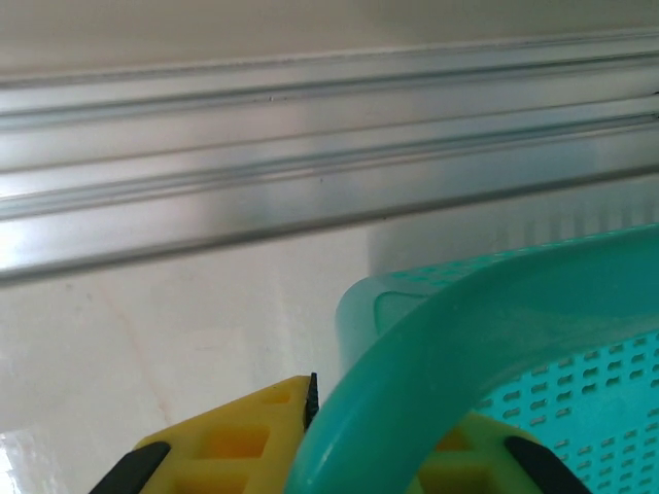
Tell me the distance between the camera and the spot at pixel <311, 115>. (in millimetres) Roughly is fine. Leave out the unit.
172
What's the distance from my viewpoint to the spot at pixel <117, 95>? (in millimetres) Roughly is fine. Leave out the unit.
155
The spot at pixel <220, 290> to the spot at pixel <243, 213>, how far? (in millimetres) Roughly is fine. Leave out the unit.
34
What distance separates the spot at pixel <220, 290> from the camera? (in millimetres) Roughly is fine. Leave out the unit.
170
From this vantage point, how far off is the spot at pixel <13, 142>? (in millimetres) Roughly is fine. Leave out the unit.
149
Depth estimate for the spot at pixel <96, 75>, please. (in millimetres) Roughly is fine. Leave out the unit.
152
Give me the depth of the spot at pixel <217, 48>. (in millimetres) Roughly is fine. Leave out the unit.
159
What's the camera depth reading for the spot at pixel <243, 213>? (in millimetres) Roughly is fine. Leave out the unit.
169
